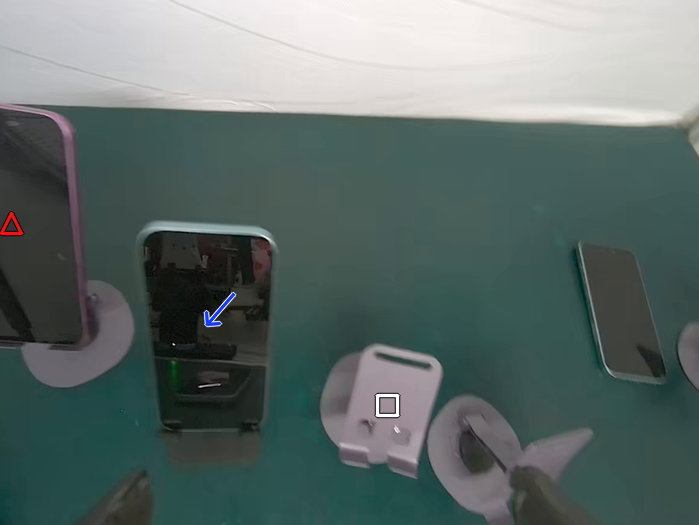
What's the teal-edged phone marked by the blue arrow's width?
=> ~0.070 meters
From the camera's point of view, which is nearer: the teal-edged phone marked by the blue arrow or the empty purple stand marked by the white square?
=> the teal-edged phone
